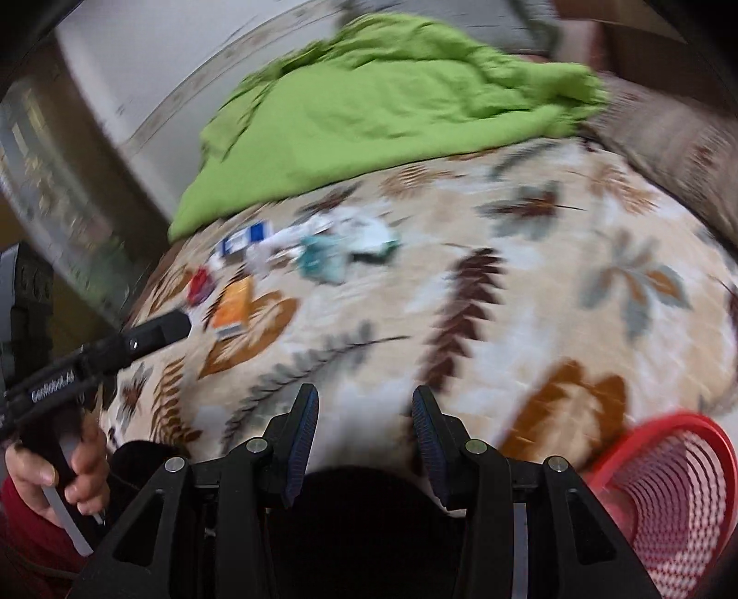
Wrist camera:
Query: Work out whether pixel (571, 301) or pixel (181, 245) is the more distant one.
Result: pixel (181, 245)
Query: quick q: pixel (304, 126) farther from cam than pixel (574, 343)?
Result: yes
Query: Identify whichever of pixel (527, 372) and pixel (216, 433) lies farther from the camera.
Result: pixel (216, 433)
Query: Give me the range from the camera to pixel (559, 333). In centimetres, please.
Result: 19.4 cm
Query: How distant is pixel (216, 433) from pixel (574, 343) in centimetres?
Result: 36.5 cm
